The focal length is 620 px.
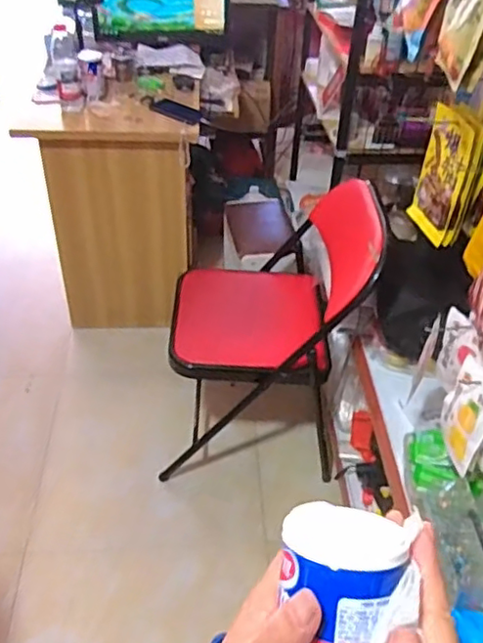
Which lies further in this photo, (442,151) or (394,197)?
(394,197)

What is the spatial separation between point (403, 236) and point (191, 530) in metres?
0.921

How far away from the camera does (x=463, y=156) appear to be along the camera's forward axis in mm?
1068

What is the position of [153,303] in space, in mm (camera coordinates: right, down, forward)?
(-281, -60, 1989)

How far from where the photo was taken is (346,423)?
5.206 ft

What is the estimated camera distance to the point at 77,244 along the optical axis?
185.7cm

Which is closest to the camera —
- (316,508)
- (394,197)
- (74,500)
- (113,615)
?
(316,508)

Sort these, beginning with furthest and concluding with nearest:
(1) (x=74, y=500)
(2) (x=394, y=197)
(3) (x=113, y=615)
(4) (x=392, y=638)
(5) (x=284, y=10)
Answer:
(5) (x=284, y=10) → (2) (x=394, y=197) → (1) (x=74, y=500) → (3) (x=113, y=615) → (4) (x=392, y=638)

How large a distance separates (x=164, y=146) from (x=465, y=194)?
2.724 ft

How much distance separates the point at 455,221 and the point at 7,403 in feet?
4.307

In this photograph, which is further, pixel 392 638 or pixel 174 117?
pixel 174 117

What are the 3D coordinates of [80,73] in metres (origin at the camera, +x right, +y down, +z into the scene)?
(-0.428, -0.663, 1.638)

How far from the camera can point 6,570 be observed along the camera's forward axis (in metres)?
1.439

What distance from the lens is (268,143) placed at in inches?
104.44

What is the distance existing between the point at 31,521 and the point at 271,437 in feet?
2.101

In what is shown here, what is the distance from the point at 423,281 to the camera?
1405 millimetres

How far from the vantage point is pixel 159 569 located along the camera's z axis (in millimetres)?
1500

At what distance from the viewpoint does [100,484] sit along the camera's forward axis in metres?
1.625

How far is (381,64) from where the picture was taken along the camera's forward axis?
1594 mm

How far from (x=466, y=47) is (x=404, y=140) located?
82.9cm

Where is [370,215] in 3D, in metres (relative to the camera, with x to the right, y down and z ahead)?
(0.281, -0.232, 1.328)

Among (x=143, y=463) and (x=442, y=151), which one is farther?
(x=143, y=463)

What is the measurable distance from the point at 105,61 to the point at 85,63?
2.97 inches
